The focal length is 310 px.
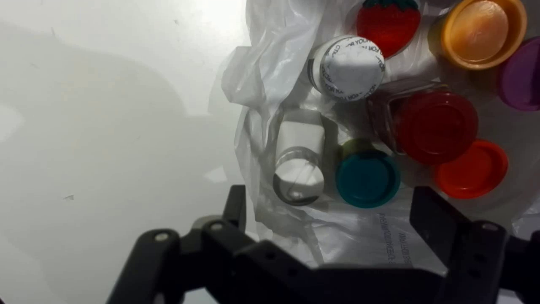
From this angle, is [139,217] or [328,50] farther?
[139,217]

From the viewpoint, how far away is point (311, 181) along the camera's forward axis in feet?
0.678

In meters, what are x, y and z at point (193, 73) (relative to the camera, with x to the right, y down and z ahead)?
(-0.073, -0.075, 0.291)

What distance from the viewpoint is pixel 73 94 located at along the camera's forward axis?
30.8 cm

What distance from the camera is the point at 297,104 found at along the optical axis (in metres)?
0.281

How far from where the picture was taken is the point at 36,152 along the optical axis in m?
0.335

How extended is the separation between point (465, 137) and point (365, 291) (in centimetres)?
13.5

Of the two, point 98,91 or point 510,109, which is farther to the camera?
point 98,91

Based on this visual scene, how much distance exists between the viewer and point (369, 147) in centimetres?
26.2

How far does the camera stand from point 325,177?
0.297 metres

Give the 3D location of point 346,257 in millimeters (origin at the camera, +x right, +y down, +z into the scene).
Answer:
(61, 84, 250)

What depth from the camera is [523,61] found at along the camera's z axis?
0.214 m

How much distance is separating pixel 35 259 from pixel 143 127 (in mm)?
240

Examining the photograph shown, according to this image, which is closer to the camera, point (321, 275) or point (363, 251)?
point (321, 275)

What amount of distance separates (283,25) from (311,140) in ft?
0.271

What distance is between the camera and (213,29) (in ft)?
0.906

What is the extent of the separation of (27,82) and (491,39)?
1.332ft

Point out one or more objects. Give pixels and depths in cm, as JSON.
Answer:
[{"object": "white-capped white bottle", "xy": [299, 177], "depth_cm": 20.6}, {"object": "red-capped jar", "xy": [437, 127], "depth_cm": 18.0}, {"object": "white pill bottle", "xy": [352, 70], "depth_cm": 19.7}, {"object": "teal-capped jar", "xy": [368, 179], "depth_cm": 25.5}, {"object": "orange-red lid", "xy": [473, 168], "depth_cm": 23.9}, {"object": "yellow-orange-capped jar", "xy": [479, 33], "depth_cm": 21.2}]
